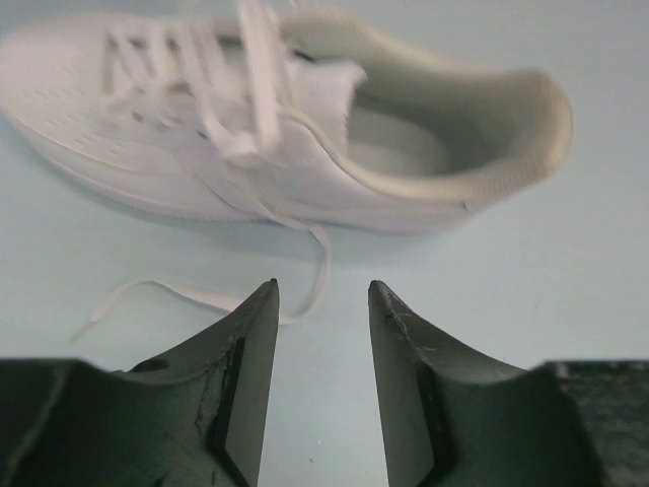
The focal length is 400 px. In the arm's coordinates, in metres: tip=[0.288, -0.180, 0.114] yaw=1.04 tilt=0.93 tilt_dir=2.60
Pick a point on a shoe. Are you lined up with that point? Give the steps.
Shoe: at (300, 119)
Going straight down, the gripper lands at: (324, 282)
Error right in the picture ~ -0.008 m
Error up in the picture ~ 0.063 m
Picture right, in the arm's axes = (cos(yaw), sin(yaw)) = (cos(1.04), sin(1.04)) = (0.506, 0.862)
Picture up, in the arm's axes = (-sin(yaw), cos(yaw)) = (-0.862, 0.506)
Move = error right * picture right + error up * picture up = -0.008 * (0.506, 0.862) + 0.063 * (-0.862, 0.506) = (-0.058, 0.025) m
Target = tip + move = (0.288, -0.180) + (-0.058, 0.025) = (0.230, -0.155) m
Length of the move = sqrt((-0.058)**2 + 0.025**2) = 0.063 m
Lined up (within 0.02 m)? 0.063 >= 0.02, so no
